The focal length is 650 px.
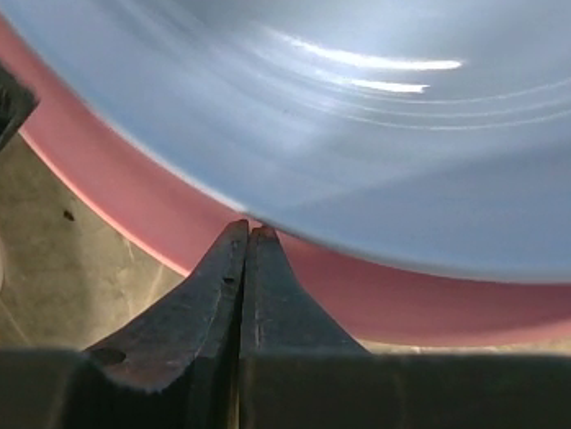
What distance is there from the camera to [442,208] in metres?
0.12

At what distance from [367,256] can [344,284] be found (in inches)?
0.57

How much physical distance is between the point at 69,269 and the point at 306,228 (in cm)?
14.6

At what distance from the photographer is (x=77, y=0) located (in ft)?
0.46

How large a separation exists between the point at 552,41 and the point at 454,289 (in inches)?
1.95

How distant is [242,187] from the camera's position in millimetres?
138

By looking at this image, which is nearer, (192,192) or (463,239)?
(463,239)

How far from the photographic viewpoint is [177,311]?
0.307 feet

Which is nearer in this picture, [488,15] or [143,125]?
[488,15]

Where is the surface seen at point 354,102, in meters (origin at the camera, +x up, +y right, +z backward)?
(0.023, 0.014, -0.129)

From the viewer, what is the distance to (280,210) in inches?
5.31

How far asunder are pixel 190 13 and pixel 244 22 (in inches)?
0.50

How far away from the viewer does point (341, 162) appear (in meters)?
0.13

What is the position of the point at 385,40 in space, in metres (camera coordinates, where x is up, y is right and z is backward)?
(0.034, 0.019, -0.123)

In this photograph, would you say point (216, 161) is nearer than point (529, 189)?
No

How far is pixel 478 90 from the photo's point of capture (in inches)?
4.64

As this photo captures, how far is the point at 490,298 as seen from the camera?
123 mm

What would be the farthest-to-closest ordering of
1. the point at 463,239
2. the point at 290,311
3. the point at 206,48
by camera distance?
the point at 206,48, the point at 463,239, the point at 290,311

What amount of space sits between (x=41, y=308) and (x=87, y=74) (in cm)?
16.4

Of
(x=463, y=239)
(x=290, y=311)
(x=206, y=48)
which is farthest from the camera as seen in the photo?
(x=206, y=48)

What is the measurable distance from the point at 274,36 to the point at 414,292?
6.0 centimetres

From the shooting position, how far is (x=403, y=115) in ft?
0.41

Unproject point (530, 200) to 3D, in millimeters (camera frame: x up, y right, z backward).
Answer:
(3, 43, -112)
